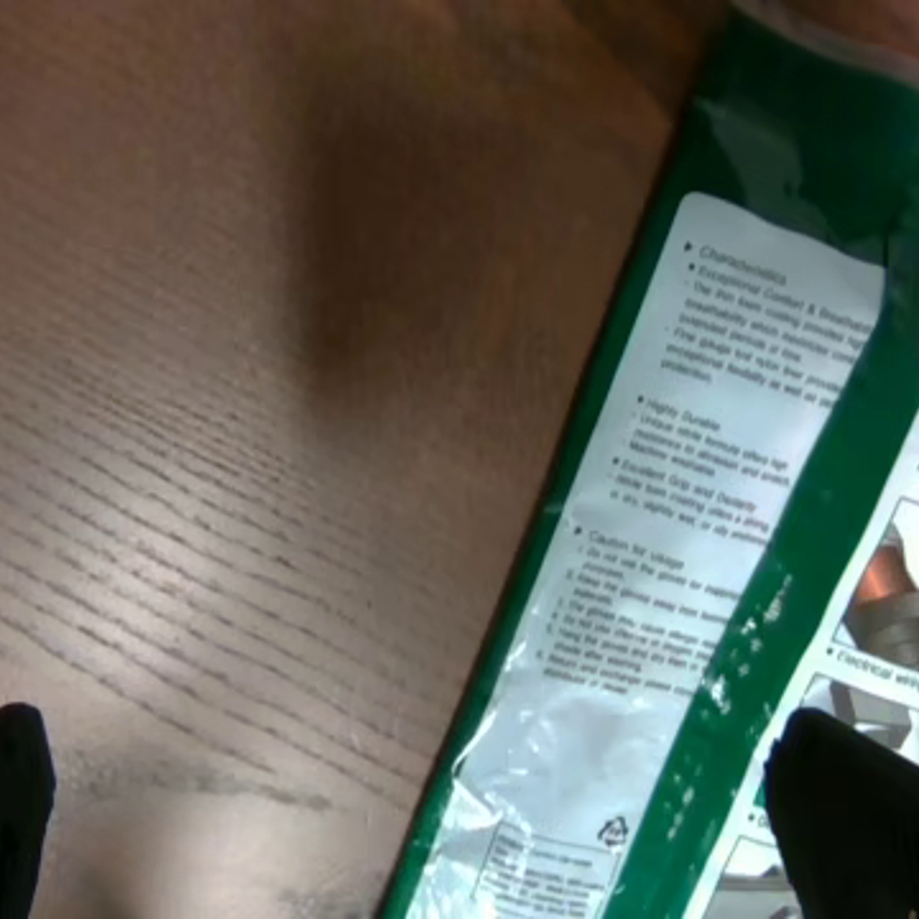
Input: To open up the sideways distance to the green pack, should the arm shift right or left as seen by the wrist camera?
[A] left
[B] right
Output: [A] left
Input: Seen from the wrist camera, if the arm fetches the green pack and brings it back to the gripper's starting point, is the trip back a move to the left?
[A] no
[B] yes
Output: [B] yes
